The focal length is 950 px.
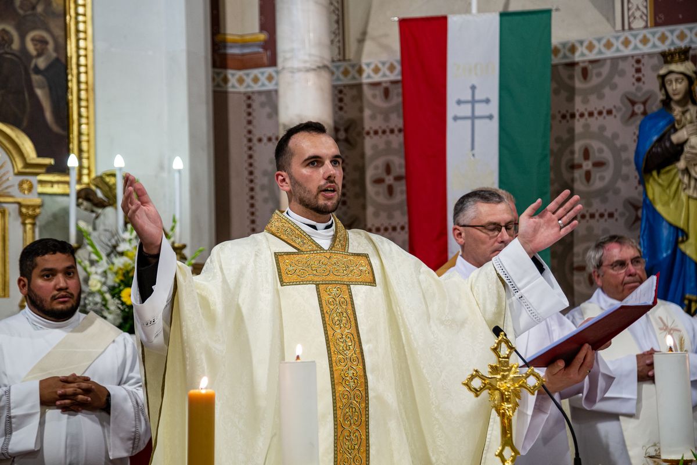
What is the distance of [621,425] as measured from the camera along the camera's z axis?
5.26 m

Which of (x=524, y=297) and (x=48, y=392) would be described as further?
(x=48, y=392)

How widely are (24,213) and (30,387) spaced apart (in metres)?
2.33

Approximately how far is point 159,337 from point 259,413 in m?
0.46

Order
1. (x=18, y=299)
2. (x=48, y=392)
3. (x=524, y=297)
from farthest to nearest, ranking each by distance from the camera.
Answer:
(x=18, y=299) > (x=48, y=392) > (x=524, y=297)

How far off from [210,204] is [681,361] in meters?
5.15

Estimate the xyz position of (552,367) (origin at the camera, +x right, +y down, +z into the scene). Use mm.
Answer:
(736, 485, 3434)

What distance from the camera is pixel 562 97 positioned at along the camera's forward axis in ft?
26.1

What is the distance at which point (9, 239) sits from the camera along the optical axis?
6434mm

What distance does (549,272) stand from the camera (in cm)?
375

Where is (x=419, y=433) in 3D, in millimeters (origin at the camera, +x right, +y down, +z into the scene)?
(275, 785, 3715)

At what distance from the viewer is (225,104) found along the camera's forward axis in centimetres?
827

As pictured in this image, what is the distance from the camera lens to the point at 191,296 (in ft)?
11.3

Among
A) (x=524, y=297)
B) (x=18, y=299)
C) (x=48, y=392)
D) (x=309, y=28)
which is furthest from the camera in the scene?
(x=309, y=28)

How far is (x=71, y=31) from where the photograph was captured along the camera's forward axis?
280 inches

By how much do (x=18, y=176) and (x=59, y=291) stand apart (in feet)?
6.86

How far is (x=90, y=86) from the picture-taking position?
7.11m

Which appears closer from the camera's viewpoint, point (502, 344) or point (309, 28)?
point (502, 344)

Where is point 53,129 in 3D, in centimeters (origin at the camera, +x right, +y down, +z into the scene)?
(-215, -75, 693)

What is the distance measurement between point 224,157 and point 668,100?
3.67 meters

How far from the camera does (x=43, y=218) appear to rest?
264 inches

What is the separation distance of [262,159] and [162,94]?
1.26 meters

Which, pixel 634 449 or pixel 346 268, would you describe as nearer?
pixel 346 268
